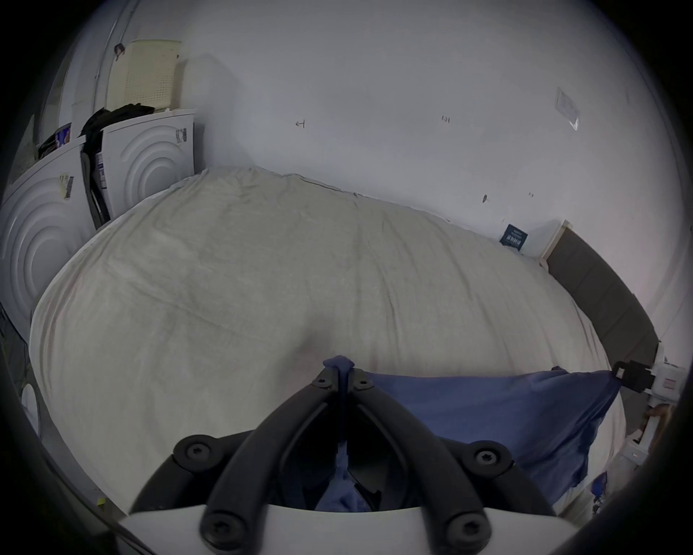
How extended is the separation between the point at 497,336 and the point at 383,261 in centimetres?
31.7

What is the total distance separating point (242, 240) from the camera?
0.416 metres

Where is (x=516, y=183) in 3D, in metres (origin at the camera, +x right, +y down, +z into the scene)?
(0.894, -0.504, 0.764)

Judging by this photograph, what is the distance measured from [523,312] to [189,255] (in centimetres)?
86.8

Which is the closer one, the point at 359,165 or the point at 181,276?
the point at 181,276

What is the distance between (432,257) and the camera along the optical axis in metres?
0.556

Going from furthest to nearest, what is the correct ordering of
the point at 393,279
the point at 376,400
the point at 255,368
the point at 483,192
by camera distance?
the point at 483,192
the point at 393,279
the point at 255,368
the point at 376,400

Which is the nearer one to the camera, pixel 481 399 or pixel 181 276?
pixel 481 399

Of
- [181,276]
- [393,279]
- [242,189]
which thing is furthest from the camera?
[242,189]

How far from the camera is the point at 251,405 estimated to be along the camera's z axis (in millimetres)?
196

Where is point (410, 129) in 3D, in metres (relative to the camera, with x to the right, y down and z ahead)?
(0.290, -0.674, 0.744)

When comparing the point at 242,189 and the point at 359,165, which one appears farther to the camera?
the point at 359,165

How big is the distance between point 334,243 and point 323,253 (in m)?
0.056

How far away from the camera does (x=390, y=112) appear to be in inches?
28.02

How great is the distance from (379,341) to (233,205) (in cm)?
54.9

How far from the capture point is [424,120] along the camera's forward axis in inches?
27.72

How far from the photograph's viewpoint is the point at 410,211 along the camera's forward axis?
0.848 m

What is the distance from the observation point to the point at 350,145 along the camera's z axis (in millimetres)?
835

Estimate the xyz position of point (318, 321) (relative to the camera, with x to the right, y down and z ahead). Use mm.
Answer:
(-43, 65, 309)

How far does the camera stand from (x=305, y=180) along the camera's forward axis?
2.761 feet

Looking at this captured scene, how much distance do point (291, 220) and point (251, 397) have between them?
0.446 m

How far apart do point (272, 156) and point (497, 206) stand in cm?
122.8

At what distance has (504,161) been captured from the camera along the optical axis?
2.356ft
